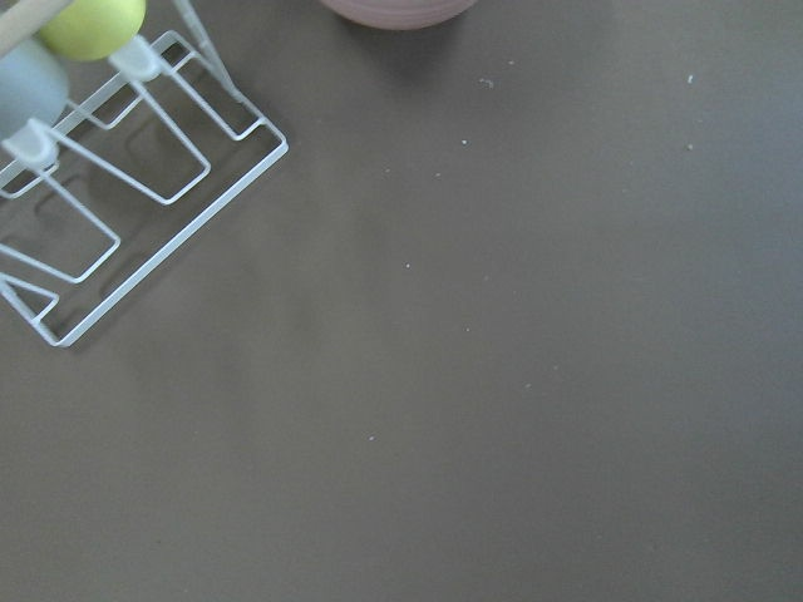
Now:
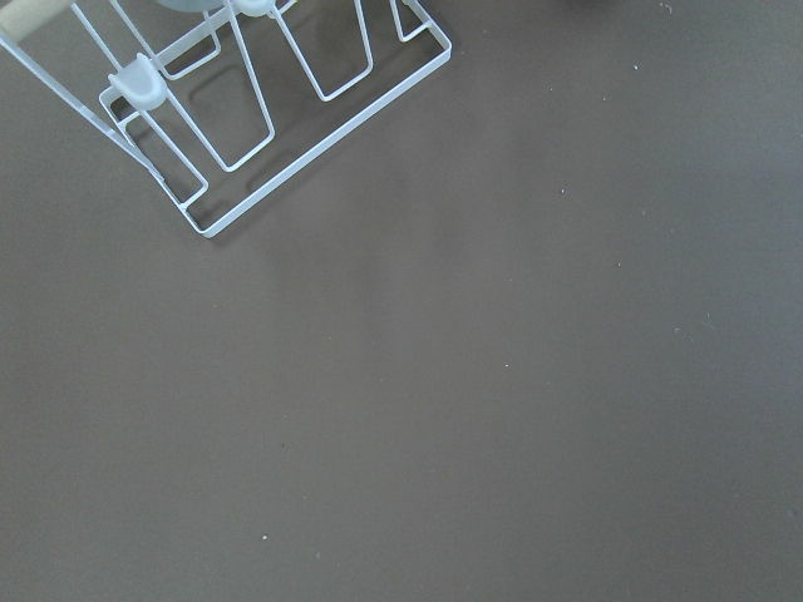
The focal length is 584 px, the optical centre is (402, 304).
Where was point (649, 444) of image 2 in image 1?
[511, 500]
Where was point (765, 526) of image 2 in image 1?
[627, 564]
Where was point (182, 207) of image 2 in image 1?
[35, 321]
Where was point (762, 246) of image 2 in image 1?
[597, 297]
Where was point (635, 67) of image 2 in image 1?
[464, 142]
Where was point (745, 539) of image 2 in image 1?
[610, 580]
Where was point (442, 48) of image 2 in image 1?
[279, 141]
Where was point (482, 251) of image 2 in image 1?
[336, 332]
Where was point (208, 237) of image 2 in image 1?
[66, 347]
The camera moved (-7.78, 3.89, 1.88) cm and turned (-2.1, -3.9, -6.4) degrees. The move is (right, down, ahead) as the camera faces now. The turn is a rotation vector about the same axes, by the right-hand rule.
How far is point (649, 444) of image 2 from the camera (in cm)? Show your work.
In image 1: (511, 500)
Lens distortion: small
With the camera's turn undone = (511, 500) rotated by (2.1, 3.9, 6.4) degrees = (530, 492)
Parallax in x = 530 - 649 = -119 px
Pixels from centre = 530 - 402 = 128 px
Depth = (focal length * move right - pixels from centre * move ahead) / parallax = (584 * (-7.78) - 128 * 1.88) / (-119) = (-4543.52 - 240.64) / (-119) = -4784.16 / (-119) = 40.2 cm
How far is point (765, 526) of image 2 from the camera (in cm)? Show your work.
In image 1: (627, 564)
Lens distortion: small
With the camera's turn undone = (627, 564) rotated by (2.1, 3.9, 6.4) degrees = (640, 571)
Parallax in x = 640 - 765 = -125 px
Pixels from centre = 640 - 402 = 238 px
Depth = (focal length * move right - pixels from centre * move ahead) / parallax = (584 * (-7.78) - 238 * 1.88) / (-125) = (-4543.52 - 447.44) / (-125) = -4990.96 / (-125) = 39.9 cm
